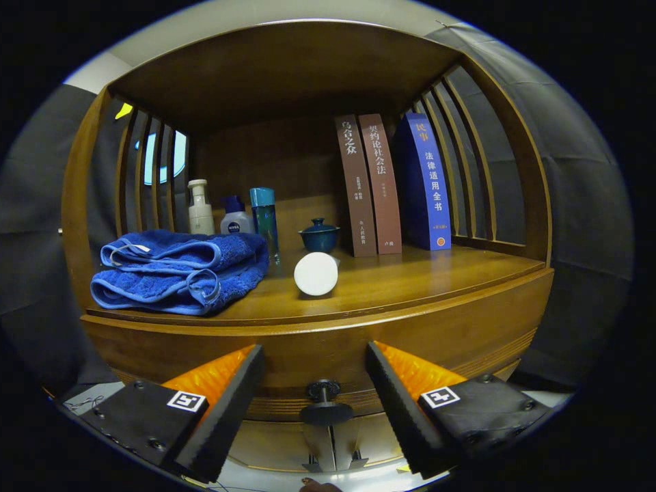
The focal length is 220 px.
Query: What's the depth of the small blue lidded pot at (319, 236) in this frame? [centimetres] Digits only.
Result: 37.6
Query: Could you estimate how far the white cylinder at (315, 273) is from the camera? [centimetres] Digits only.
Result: 17.8
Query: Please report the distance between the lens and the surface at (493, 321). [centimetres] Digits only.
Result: 13.9
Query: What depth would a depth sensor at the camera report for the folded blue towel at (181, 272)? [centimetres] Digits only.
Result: 15.3
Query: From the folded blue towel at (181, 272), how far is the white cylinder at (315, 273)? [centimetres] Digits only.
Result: 11.2
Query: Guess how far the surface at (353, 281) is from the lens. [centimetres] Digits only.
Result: 21.8
